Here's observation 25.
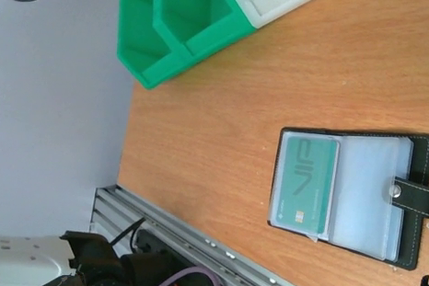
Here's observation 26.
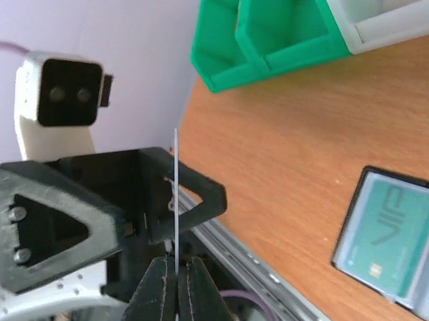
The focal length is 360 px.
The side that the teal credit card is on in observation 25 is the right.
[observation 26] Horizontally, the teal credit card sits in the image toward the right.
